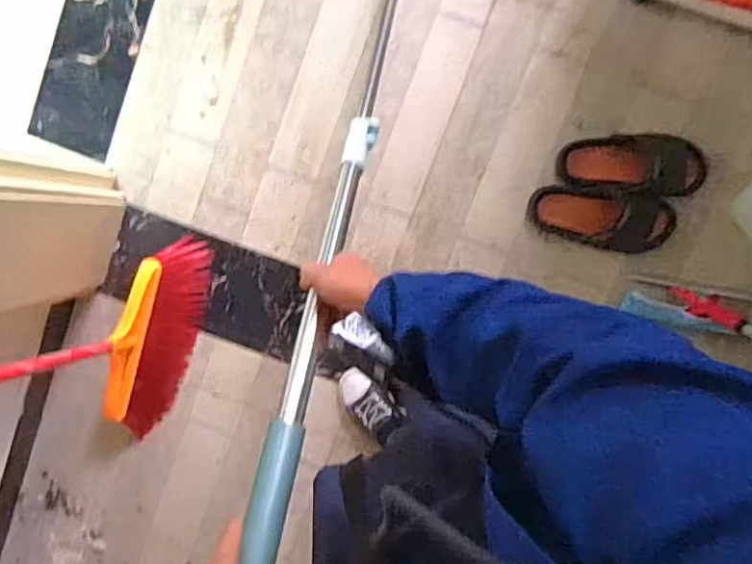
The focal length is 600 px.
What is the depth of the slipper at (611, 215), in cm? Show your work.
Opposite edges: (526, 212), (676, 228)
True span parallel to the image plane ≈ 27.0 cm
Span in pixels = √((676 - 526)² + (228 - 212)²) = 151 px
Depth = focal length × true span / span in pixels = 600 × 27.0 / 151 = 107.3 cm
